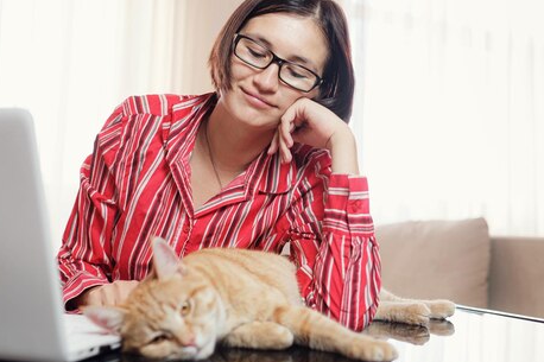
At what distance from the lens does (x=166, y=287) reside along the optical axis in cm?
73

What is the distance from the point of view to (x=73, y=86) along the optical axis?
298 cm

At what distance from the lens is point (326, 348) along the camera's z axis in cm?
75

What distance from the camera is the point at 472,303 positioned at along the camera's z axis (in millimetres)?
2376

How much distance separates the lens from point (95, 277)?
1.11 meters

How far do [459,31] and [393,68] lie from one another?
1.74 feet

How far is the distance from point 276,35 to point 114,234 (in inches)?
18.6

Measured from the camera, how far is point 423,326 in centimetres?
105

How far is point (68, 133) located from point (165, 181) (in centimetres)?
186

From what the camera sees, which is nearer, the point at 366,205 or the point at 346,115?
the point at 366,205

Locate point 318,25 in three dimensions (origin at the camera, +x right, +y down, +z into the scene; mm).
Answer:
(88, -291, 1251)

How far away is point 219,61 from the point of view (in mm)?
1331

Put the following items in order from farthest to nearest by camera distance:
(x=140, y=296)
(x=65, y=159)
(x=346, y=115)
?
(x=65, y=159)
(x=346, y=115)
(x=140, y=296)

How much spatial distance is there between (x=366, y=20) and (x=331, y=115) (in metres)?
2.62

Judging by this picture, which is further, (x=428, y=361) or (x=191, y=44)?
(x=191, y=44)

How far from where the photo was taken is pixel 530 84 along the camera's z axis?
4091 mm

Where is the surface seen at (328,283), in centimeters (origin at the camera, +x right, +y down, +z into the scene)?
(9, 16, 106)

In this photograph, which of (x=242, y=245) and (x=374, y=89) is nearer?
(x=242, y=245)

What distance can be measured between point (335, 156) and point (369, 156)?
8.31ft

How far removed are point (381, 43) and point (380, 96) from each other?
11.9 inches

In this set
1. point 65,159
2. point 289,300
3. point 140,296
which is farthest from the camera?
point 65,159

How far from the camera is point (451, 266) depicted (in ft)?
7.93

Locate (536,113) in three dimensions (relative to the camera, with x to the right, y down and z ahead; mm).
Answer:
(1624, -416, 4125)
